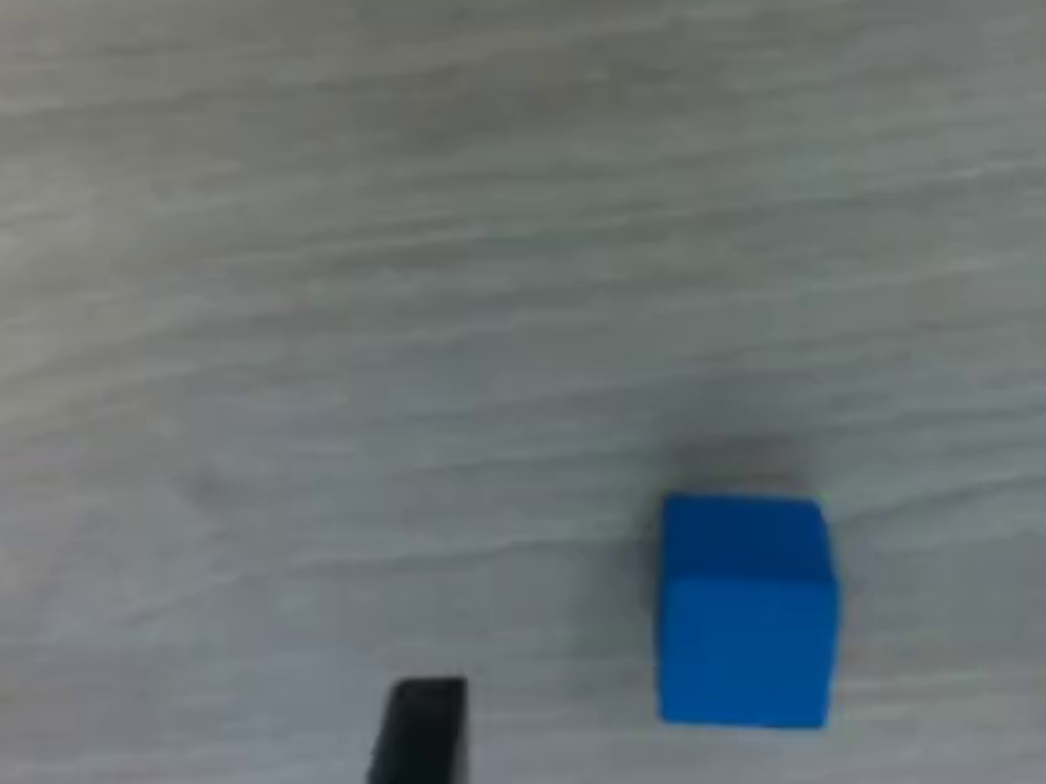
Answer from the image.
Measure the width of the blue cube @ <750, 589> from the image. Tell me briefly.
I'd say 2.6 cm.

